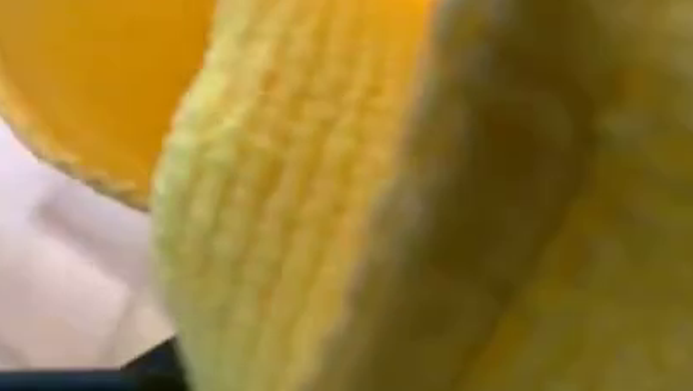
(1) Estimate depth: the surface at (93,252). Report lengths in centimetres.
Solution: 22.2 centimetres
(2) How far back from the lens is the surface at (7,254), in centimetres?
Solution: 22.8 centimetres
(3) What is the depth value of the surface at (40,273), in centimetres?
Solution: 22.4 centimetres
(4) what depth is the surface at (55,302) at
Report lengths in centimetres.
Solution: 22.1 centimetres
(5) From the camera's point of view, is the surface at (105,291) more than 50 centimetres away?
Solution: No
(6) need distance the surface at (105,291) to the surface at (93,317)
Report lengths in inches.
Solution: 0.4 inches
